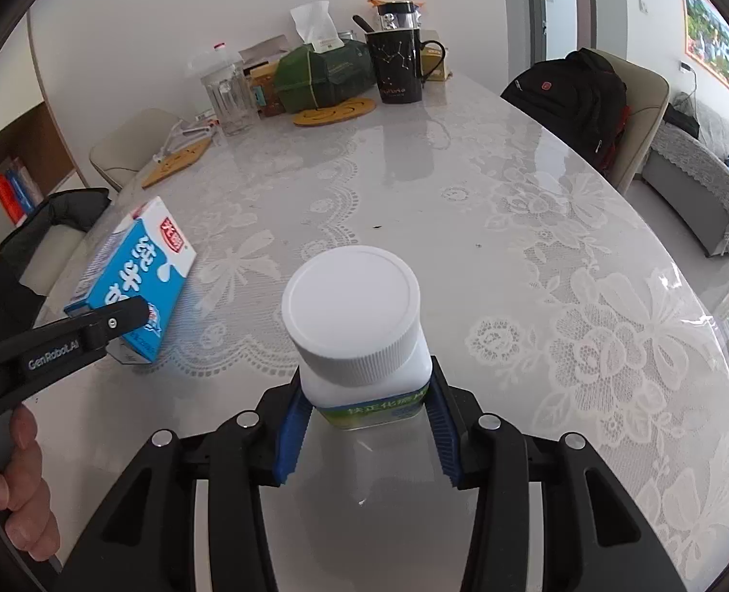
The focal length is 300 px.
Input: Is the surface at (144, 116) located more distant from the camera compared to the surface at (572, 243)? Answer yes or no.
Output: Yes
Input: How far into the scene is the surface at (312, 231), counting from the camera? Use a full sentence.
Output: The camera sees the surface at (312, 231) at a depth of 21.4 cm.
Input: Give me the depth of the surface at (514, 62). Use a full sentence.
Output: The camera is separated from the surface at (514, 62) by 182.3 cm.
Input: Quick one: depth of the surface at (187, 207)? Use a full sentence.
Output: Along the camera's viewing axis, the surface at (187, 207) is 29.5 cm out.
